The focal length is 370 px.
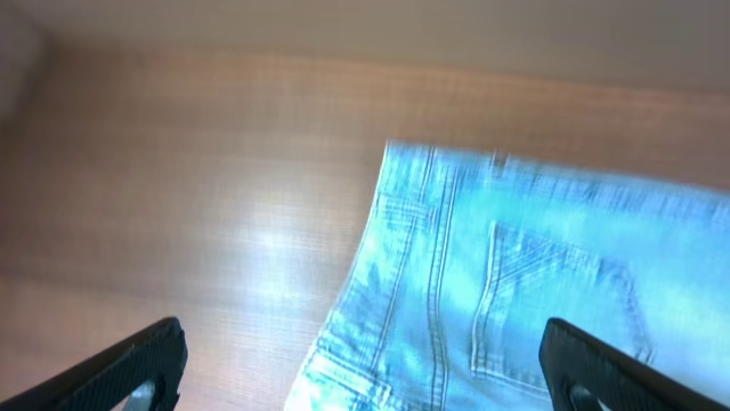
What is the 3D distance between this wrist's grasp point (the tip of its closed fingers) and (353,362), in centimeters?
21.2

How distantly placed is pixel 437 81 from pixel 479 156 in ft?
0.288

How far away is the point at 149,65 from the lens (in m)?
0.416

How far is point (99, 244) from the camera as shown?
0.358 meters

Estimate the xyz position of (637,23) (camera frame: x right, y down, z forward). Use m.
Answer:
(0.195, -0.131, 0.263)

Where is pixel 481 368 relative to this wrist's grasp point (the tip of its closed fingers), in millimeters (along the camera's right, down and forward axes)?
(83, 81, 167)

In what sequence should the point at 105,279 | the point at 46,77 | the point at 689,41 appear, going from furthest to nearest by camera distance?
1. the point at 46,77
2. the point at 105,279
3. the point at 689,41

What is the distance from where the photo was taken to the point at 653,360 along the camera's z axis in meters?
0.268

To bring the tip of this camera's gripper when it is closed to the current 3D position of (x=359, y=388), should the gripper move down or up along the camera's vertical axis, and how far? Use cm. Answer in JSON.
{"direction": "down", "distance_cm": 10.3}

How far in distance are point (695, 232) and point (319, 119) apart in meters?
0.331

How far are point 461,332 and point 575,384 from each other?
21.3 centimetres

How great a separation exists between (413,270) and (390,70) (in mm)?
198

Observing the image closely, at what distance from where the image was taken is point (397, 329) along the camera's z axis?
11.57 inches

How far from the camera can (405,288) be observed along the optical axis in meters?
0.306

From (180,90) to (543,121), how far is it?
371 millimetres

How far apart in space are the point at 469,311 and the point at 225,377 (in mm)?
208

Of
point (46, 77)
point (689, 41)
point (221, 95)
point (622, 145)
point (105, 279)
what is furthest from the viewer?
point (46, 77)

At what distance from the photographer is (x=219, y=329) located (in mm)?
318

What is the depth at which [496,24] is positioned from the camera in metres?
0.291

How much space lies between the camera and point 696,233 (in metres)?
0.287

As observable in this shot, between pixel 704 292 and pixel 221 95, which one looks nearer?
pixel 704 292

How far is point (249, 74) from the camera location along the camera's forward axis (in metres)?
0.393

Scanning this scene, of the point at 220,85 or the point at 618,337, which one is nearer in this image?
the point at 618,337

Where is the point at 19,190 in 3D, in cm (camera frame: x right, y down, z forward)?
(-36.9, -1.7, 39.1)

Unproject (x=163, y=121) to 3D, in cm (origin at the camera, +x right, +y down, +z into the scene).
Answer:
(-21.5, -9.0, 39.1)

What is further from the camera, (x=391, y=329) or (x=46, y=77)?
(x=46, y=77)

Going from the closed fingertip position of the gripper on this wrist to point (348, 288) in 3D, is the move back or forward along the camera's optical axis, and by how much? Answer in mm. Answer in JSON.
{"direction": "forward", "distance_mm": 218}
